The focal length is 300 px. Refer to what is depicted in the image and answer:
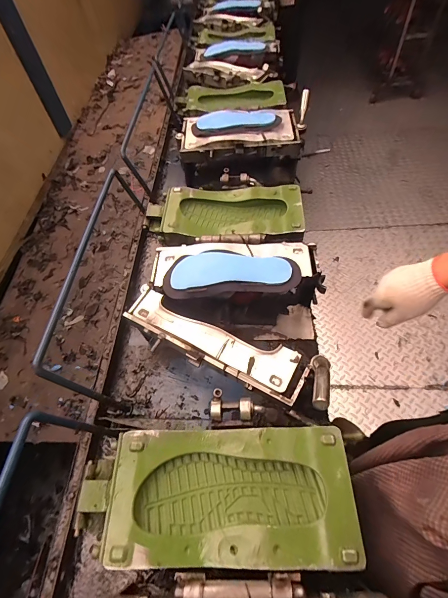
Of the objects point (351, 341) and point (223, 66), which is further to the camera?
point (351, 341)

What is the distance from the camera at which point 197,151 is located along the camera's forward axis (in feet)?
3.10

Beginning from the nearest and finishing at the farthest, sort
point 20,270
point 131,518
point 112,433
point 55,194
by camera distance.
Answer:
point 131,518 → point 112,433 → point 20,270 → point 55,194

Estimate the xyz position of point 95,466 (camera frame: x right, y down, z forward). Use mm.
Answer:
(-203, 265, 473)

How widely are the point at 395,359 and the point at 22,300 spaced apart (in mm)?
1538

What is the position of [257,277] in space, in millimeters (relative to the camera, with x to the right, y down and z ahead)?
(67, -43, 605)

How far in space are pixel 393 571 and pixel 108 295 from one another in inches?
36.48

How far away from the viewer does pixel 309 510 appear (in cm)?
43.9

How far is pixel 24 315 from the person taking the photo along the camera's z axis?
99.1 cm

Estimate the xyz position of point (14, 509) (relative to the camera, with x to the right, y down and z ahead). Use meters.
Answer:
(-0.773, 0.773, 1.102)

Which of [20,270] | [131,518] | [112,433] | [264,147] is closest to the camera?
[131,518]

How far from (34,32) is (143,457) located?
70.17 inches

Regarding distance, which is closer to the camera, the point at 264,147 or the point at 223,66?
the point at 264,147

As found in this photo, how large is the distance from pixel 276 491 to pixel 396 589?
21.7cm

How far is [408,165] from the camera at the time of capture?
224.6 cm

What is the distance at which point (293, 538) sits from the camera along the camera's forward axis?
15.62 inches

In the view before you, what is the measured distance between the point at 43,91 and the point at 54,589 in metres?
1.67

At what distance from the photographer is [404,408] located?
4.075ft

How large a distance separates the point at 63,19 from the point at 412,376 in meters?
2.41

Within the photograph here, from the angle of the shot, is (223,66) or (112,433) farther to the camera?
(223,66)

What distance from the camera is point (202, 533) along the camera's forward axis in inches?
16.60

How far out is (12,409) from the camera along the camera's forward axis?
834 millimetres

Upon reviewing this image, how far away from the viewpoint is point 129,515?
1.390ft
